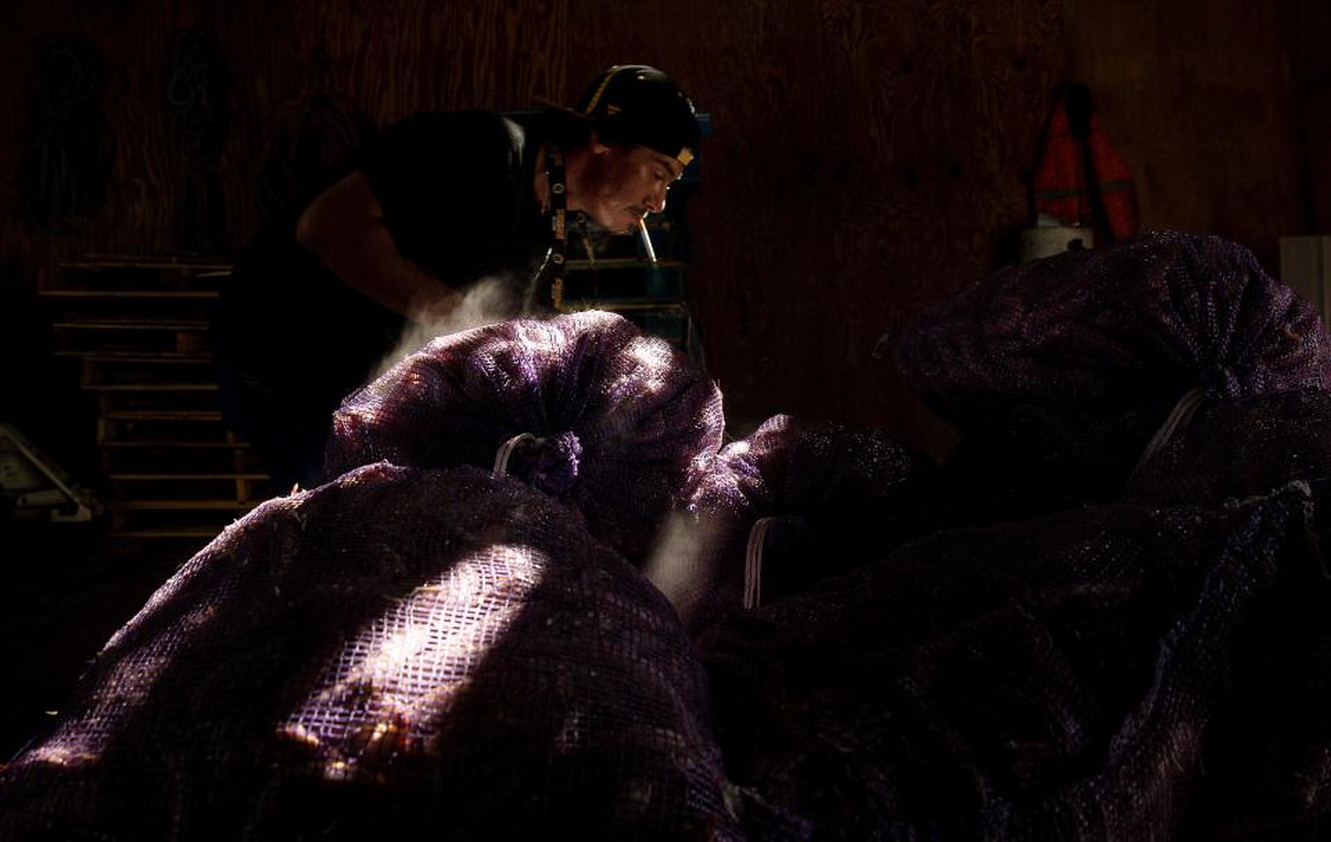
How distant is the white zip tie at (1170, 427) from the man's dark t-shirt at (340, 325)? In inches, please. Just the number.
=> 55.5
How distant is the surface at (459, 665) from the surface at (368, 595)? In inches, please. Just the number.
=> 4.1
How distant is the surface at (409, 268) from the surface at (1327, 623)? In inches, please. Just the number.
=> 60.2
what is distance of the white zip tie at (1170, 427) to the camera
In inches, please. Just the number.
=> 48.7
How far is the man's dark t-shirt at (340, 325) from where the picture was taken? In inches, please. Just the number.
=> 84.1
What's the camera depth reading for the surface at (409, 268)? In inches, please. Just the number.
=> 82.5
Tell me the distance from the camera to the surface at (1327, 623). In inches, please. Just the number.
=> 39.2
